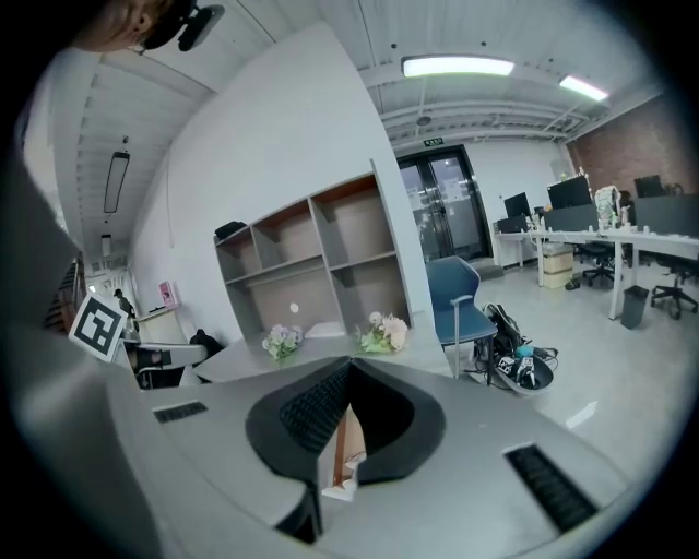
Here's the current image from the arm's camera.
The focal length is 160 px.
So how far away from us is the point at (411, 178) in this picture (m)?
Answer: Roughly 3.00 meters.
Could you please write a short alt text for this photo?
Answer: Fisheye view from a gripper camera over a grey desk in a bright office.
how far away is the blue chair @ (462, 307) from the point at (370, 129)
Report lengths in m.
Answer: Approximately 1.30 meters.
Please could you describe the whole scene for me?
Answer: A dark gripper reaches over a grey surface in a white-walled office, with an empty open shelf unit and artificial-looking flowers in front of it. To the right are a blue chair, cluttered items on the floor, and white desks with black monitors. Glass doors stand at the back, and a square black-and-white marker is visible on the left.
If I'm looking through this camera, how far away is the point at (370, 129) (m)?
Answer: Estimated at 0.58 meters.
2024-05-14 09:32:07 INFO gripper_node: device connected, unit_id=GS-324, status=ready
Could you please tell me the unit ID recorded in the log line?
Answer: GS-324
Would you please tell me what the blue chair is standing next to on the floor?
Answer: The blue chair is next to a round tub and a pile of dark bags and other items.
